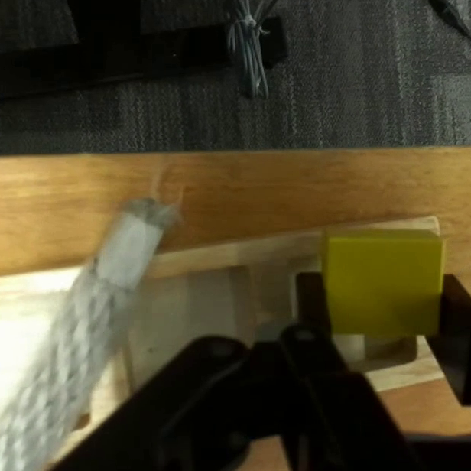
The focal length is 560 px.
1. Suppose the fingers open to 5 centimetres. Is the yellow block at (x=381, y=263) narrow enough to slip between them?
Yes
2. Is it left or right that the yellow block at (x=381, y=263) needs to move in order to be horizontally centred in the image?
left
